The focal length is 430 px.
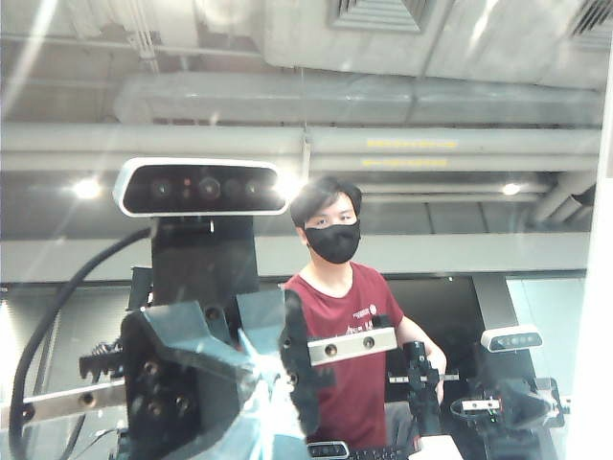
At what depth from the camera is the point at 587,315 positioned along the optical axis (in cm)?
30.5

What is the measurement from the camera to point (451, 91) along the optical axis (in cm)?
234.9

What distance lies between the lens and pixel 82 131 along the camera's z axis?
2.205 meters

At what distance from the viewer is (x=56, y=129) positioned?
2.198m

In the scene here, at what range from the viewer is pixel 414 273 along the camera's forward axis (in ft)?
11.099

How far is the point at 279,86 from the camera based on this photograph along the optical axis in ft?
7.303

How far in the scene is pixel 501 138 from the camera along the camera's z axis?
245.2 centimetres

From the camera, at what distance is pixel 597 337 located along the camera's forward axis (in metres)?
0.286

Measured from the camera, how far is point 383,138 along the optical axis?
2354 mm

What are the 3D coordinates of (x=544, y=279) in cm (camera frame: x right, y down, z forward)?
(184.3, 37.8, 347.1)
